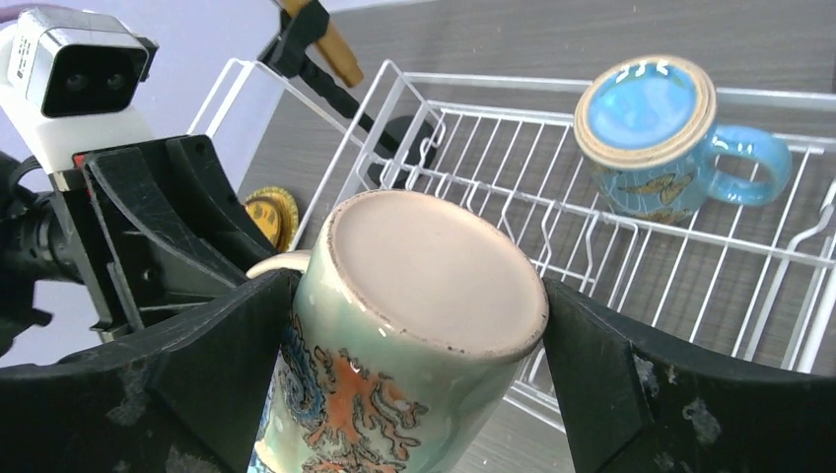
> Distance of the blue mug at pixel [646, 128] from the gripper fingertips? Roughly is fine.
The blue mug at pixel [646, 128] is 20 cm away.
